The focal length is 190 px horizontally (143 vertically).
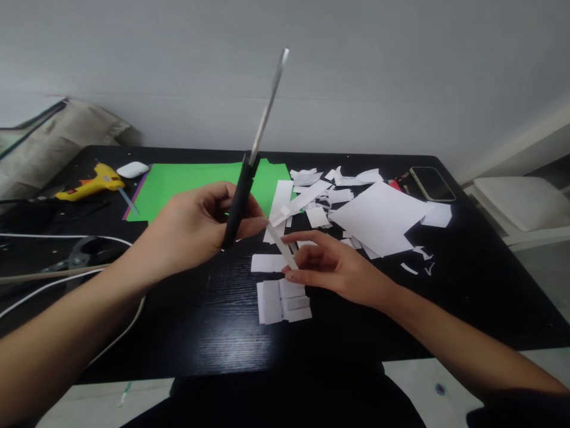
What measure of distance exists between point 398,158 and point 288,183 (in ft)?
1.148

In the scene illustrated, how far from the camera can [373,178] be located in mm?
467

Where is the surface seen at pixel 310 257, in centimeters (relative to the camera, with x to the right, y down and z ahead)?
(3.5, 7.8, 25.3)

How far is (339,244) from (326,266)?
52mm

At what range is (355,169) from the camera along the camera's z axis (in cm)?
50.0

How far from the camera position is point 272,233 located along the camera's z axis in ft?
0.723

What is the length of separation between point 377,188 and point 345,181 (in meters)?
0.079

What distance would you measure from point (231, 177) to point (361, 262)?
15.91 inches

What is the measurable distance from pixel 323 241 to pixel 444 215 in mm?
350

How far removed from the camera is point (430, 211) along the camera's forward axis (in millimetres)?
402

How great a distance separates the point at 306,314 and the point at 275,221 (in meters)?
0.215

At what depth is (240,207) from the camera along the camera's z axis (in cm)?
16.0

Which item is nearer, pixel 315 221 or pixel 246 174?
pixel 246 174

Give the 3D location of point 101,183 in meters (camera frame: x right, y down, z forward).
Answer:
(-0.389, -0.087, 0.424)

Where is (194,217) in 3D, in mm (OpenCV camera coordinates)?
(-76, 3, 164)

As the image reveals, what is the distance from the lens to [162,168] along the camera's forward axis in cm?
48.4

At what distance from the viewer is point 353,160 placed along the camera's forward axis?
0.527 metres

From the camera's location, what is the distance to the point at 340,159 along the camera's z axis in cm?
53.8

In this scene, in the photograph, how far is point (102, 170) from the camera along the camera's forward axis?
0.443 meters
